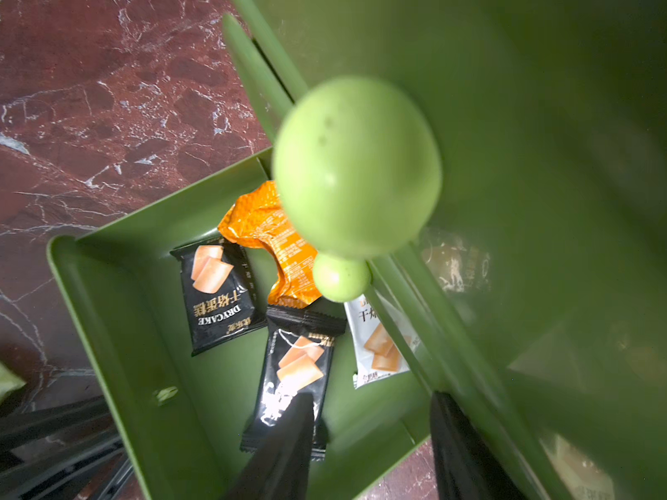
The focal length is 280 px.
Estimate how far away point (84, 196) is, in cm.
22.1
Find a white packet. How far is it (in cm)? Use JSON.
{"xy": [362, 318], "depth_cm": 19.4}
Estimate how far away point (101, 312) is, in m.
0.15
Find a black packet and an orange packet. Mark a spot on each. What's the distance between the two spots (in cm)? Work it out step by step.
Black packet: pixel (224, 315), depth ≈ 19.3 cm
Orange packet: pixel (257, 226), depth ≈ 20.0 cm
Difference across the image ≈ 6.1 cm
Depth difference = 20.0 - 19.3 = 0.7 cm
Total distance = √(difference across the image² + depth difference²) = √(6.1² + 0.7²) = 6.1 cm
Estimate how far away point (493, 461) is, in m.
0.07
